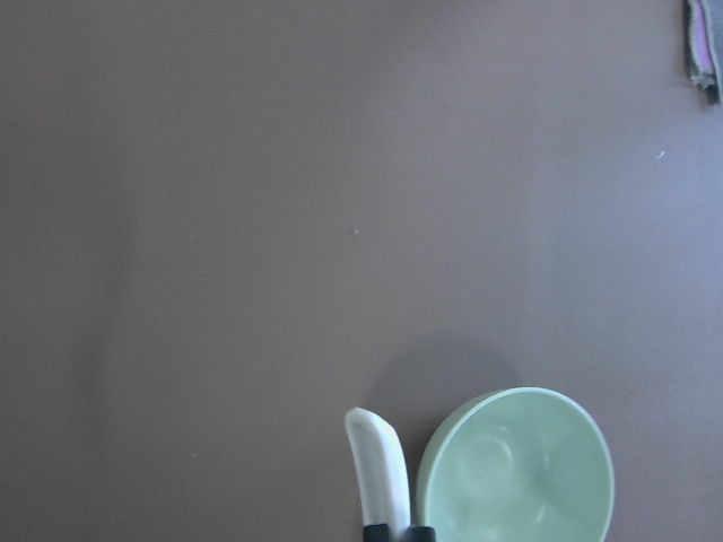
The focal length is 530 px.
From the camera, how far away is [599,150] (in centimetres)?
43.0

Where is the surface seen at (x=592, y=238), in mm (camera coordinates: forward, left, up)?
(421, -185, 28)

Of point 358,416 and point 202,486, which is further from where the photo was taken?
point 202,486

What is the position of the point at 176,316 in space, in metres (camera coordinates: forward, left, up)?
(0.324, 0.114, -0.026)

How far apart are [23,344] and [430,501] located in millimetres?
266

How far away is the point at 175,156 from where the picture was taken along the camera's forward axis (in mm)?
330

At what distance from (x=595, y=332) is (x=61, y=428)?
14.88 inches

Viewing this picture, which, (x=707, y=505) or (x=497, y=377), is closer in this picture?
(x=497, y=377)

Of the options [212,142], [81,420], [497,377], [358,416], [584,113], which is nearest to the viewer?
[358,416]

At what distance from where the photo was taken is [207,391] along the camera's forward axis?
1.068 feet

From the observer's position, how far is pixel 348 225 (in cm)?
36.0

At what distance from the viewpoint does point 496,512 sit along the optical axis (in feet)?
1.206

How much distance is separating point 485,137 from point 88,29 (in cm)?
27.6

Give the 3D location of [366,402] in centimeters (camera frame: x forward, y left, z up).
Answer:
(35.5, -0.3, -8.7)

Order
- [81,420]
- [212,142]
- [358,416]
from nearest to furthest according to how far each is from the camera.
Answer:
[358,416], [81,420], [212,142]

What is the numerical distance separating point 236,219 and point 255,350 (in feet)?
0.279

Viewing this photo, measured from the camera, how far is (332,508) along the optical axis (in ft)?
1.126

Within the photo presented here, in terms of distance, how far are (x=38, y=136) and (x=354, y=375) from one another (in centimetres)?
24.2

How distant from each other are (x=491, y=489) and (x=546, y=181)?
234 millimetres

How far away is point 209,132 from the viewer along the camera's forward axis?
33.7 centimetres

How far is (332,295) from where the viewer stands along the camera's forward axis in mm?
354

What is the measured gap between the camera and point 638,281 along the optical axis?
1.419 feet

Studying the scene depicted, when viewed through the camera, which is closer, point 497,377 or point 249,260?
point 249,260
